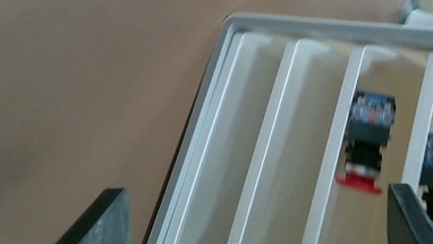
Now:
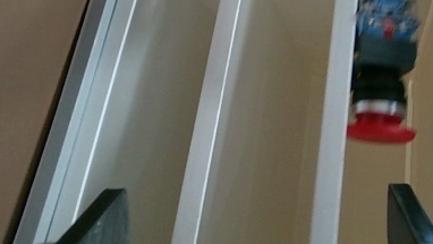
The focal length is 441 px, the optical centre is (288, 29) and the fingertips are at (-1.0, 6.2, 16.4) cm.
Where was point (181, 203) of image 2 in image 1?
[234, 224]
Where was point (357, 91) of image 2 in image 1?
[349, 156]
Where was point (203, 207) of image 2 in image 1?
[245, 228]
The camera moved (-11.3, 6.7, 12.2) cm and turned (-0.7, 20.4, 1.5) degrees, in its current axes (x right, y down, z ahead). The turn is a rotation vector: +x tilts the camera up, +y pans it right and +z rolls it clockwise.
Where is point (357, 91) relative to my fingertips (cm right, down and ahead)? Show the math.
In image 1: (349, 156)
Lens distortion: small
With the camera's turn undone = (349, 156) rotated by (0.7, -20.4, -1.5) degrees = (193, 152)
Parallax in x = 193 - 357 = -164 px
Pixels from centre = 193 - 288 = -95 px
Depth = (focal length · move right - pixels from centre · move ahead) / parallax = (441 · (-11.3) - (-95) · 12.2) / (-164) = (-4983.3 - (-1159)) / (-164) = -3824.3 / (-164) = 23.3 cm
Right of the camera = (x - centre x) · depth / focal length = (357 - 288) · 23.3 / 441 = 3.6 cm
Down from the camera = (y - centre y) · depth / focal length = (91 - 29) · 23.3 / 441 = 3.3 cm
From the fingertips = (right, down, depth) - fingertips = (3.6, 3.3, 23.3) - (-1.0, 6.2, 16.4) = (4.6, -2.9, 6.9) cm
Between the fingers? no
